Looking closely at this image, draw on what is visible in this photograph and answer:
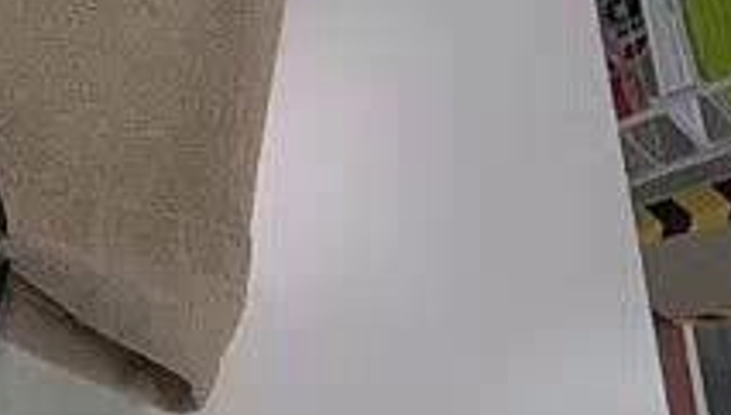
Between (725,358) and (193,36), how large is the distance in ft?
11.52

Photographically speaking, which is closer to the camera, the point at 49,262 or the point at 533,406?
the point at 49,262

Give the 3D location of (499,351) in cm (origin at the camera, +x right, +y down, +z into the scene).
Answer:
(7.2, 8.0, 42.3)

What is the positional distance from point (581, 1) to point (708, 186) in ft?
5.65

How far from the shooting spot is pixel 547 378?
0.45 metres

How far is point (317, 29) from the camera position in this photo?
395 mm

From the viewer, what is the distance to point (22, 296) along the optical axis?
0.22 metres

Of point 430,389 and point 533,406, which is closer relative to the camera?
point 430,389

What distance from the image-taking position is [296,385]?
11.67 inches

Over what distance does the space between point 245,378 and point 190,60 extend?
0.13 m

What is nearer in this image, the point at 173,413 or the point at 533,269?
the point at 173,413

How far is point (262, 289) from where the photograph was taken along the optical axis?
30.0 cm

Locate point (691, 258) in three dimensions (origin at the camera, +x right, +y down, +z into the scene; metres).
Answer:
(1.023, 0.169, 2.532)

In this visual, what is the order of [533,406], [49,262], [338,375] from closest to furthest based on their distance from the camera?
[49,262] < [338,375] < [533,406]

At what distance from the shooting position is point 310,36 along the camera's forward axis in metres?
0.39

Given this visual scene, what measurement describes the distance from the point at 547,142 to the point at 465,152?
121 mm

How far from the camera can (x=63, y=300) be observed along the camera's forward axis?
8.79 inches

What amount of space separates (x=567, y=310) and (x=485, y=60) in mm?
178

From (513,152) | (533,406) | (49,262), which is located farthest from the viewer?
(513,152)

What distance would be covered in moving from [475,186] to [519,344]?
0.317ft

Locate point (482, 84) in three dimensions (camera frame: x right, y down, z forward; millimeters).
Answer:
(75, -82, 519)

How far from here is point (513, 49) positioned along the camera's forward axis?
0.58 metres

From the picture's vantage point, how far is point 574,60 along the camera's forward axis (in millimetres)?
666
